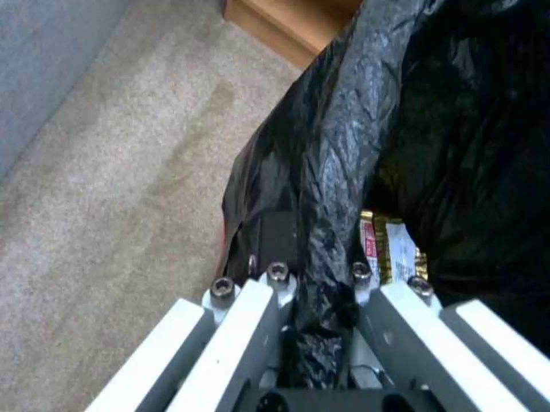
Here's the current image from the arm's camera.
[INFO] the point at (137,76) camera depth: 0.530 m
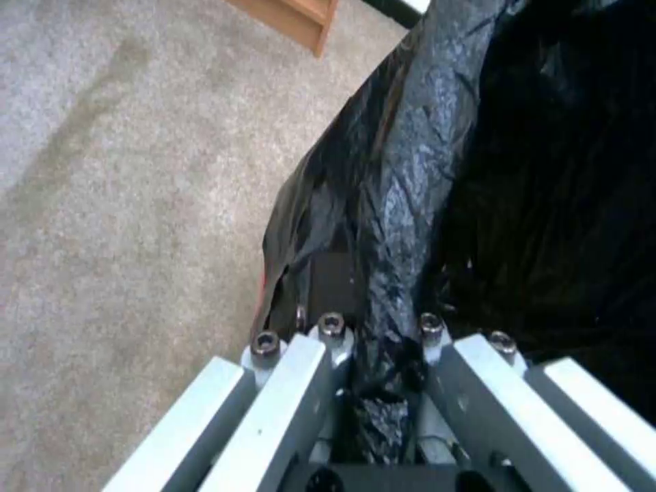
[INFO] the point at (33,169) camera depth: 0.383 m
